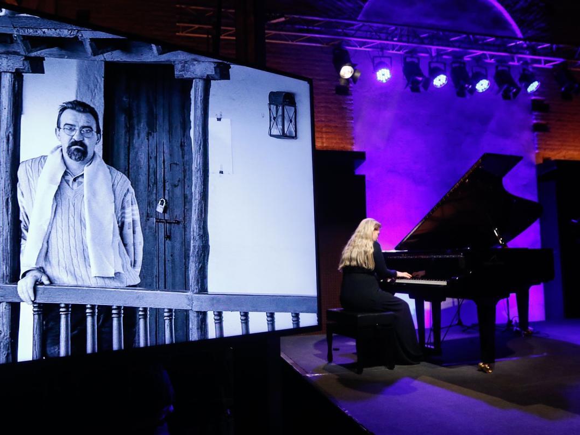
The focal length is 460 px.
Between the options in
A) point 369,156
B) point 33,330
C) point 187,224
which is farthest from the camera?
point 369,156

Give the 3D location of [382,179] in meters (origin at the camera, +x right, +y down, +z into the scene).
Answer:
(1.38, -0.57, 6.86)

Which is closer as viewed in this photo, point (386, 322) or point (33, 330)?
point (33, 330)

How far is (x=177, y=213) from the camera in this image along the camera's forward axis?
2271 millimetres

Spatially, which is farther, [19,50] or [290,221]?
[290,221]

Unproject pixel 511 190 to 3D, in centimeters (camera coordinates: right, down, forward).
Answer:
(350, -43, 733)

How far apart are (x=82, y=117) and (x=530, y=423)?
296 centimetres

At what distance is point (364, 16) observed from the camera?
6898 millimetres

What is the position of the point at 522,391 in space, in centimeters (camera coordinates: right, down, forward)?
(169, 126, 337)

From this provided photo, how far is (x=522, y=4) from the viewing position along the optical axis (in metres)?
7.41

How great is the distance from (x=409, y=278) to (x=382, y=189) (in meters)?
2.53

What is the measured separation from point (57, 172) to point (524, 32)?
777 centimetres

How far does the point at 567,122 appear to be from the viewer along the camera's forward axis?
25.8 ft

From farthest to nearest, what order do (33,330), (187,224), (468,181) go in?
(468,181) → (187,224) → (33,330)

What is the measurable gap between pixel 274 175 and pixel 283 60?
4.66 m

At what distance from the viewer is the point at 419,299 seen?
15.1ft

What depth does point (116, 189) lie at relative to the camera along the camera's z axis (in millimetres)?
2102

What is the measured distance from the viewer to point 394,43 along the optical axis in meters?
6.72

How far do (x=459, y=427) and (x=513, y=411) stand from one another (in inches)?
19.4

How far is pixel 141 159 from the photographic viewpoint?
2.19m

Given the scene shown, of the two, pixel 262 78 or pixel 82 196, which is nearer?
pixel 82 196

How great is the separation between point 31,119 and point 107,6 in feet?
14.6

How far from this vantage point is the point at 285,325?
2.49 meters
